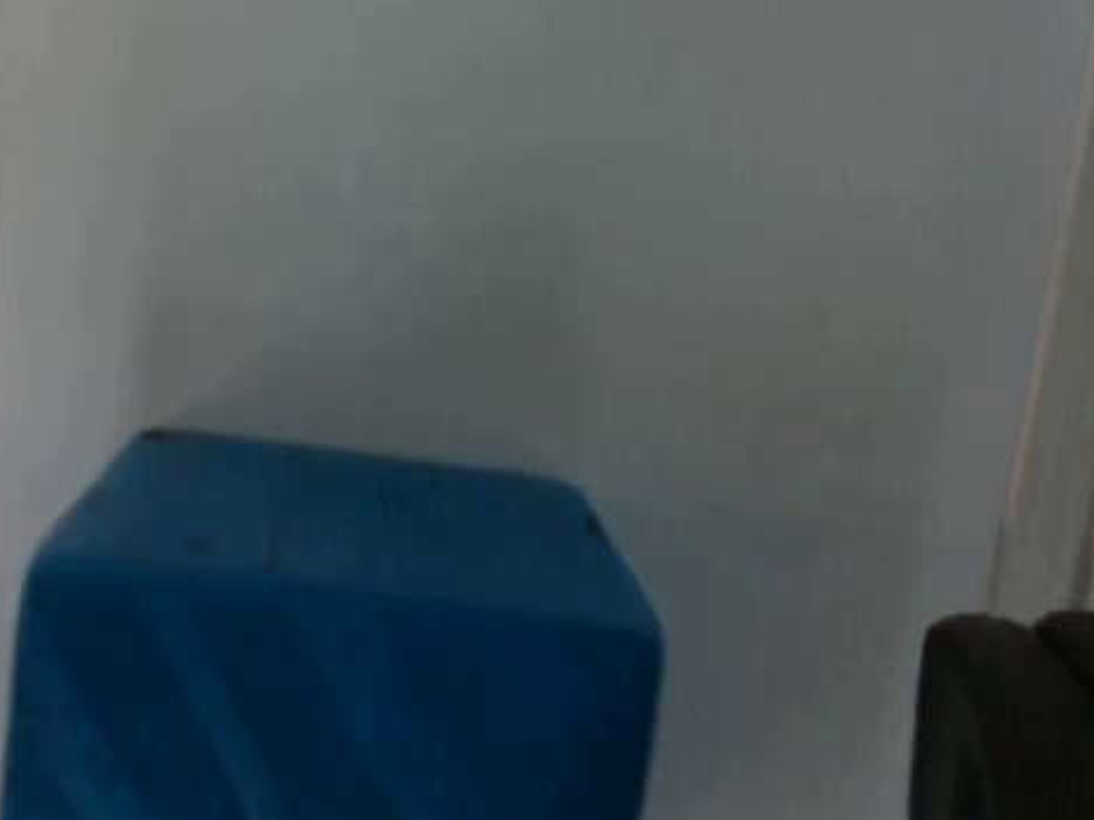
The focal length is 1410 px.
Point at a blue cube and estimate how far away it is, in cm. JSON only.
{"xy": [291, 649], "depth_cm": 11.0}
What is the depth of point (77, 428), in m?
0.158
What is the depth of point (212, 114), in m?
0.156
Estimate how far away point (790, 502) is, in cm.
16.3
